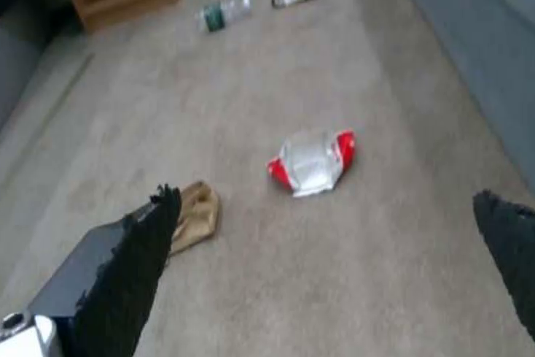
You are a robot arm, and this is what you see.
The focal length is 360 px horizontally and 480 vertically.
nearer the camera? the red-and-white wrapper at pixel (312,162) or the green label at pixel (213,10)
the red-and-white wrapper
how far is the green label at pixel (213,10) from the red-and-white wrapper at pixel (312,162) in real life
72.6 cm or so.
